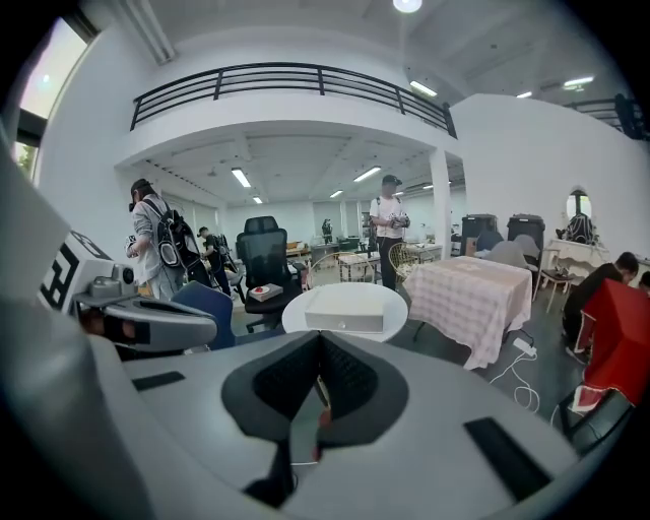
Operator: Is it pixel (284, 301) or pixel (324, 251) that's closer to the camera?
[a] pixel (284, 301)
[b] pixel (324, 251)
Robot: [a]
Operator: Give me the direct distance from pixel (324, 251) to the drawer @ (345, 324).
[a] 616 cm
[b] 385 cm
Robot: [b]
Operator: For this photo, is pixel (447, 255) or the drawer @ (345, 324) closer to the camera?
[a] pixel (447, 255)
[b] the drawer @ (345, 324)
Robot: [b]
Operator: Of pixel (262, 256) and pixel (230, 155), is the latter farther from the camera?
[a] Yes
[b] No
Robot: [a]
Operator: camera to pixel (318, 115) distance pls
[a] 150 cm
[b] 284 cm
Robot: [a]
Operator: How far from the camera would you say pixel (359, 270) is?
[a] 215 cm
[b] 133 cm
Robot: [a]
